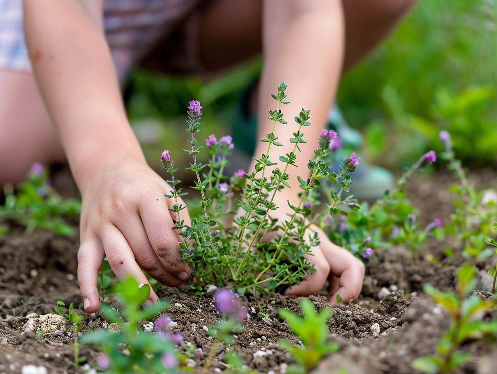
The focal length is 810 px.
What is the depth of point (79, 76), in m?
0.642
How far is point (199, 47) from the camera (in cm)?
109.7
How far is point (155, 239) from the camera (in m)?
0.546
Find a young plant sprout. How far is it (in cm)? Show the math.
Pixel: (256, 205)
Edge pixels: (222, 286), (286, 85)
Size in pixels = √((286 - 222)² + (286 - 85)²) = 211 px
True size ≈ 14.7 cm
Distance from the camera = focal length × true size / size in pixels = 810 × 14.7 / 211 = 56.4 cm
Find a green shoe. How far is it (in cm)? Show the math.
Pixel: (364, 172)
Edge pixels: (330, 109), (379, 196)
Size in pixels = √((379 - 330)² + (196 - 109)²) = 100 px
True size ≈ 12.0 cm
Distance from the camera = focal length × true size / size in pixels = 810 × 12.0 / 100 = 97.2 cm
